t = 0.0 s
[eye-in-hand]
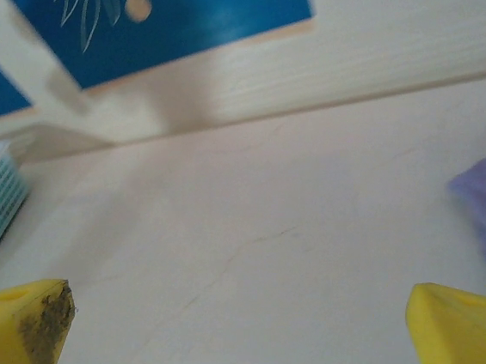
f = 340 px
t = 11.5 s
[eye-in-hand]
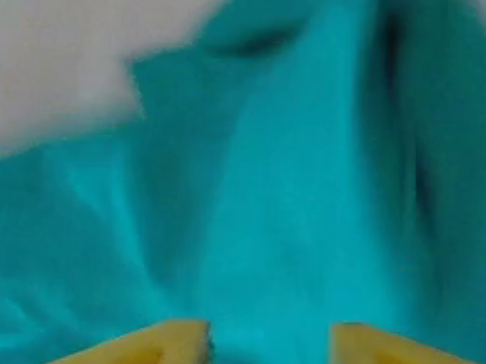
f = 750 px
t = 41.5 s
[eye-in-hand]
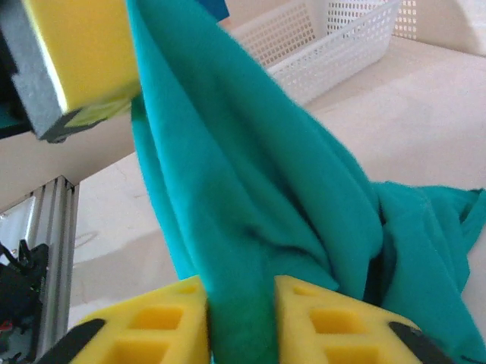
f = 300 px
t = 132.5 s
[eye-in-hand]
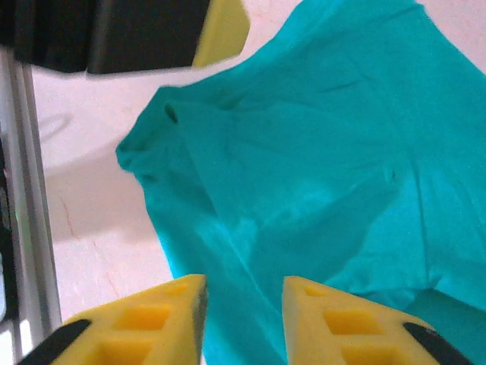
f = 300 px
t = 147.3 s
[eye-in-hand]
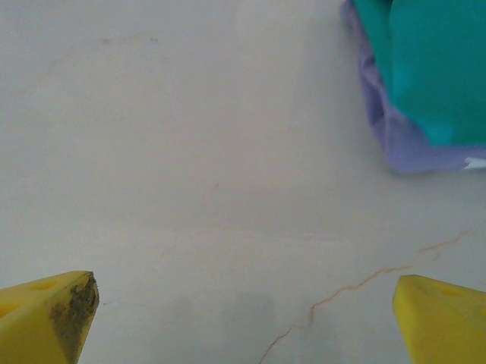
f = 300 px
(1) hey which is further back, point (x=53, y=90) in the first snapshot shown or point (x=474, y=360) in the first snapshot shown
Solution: point (x=53, y=90) in the first snapshot shown
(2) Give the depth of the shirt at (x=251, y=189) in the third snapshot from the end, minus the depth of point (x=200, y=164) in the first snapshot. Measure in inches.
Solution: -17.2 inches
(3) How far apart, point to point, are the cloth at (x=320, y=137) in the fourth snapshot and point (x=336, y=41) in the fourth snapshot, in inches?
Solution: 3.1 inches
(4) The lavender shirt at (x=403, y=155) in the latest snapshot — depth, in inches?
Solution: 6.8 inches
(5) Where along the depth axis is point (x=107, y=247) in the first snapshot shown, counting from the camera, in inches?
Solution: 18.7 inches
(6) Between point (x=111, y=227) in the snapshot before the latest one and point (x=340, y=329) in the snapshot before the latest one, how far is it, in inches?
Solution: 8.0 inches
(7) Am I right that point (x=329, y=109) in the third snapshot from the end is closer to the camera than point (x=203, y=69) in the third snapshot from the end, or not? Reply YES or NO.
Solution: NO
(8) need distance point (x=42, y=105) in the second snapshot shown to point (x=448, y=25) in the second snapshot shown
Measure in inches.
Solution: 9.4 inches
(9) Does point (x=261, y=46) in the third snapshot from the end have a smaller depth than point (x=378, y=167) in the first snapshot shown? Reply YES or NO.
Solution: NO
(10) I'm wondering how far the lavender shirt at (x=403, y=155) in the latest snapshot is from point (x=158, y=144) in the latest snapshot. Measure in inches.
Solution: 6.1 inches
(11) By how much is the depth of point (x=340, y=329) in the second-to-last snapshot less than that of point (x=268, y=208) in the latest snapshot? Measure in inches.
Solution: 4.5 inches
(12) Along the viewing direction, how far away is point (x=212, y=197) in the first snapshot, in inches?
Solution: 18.3 inches
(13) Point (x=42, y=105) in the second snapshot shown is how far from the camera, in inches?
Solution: 15.7 inches
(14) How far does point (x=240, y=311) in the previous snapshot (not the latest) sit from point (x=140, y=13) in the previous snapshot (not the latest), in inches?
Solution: 6.3 inches
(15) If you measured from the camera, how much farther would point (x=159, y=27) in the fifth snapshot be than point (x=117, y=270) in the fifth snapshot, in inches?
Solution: 3.2 inches
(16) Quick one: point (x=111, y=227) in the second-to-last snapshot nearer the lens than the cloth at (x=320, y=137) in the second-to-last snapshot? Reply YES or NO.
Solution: NO
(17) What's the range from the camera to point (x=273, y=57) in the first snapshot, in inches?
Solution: 19.2 inches
